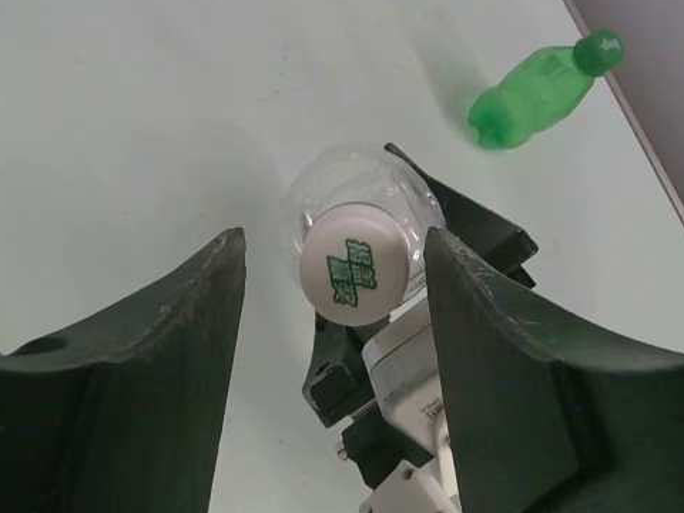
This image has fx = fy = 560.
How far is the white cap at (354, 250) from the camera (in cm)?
15.7
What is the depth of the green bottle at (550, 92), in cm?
46.3
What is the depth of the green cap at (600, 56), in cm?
40.2
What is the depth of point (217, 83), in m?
0.474
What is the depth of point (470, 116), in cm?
53.3
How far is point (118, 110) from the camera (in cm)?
44.1
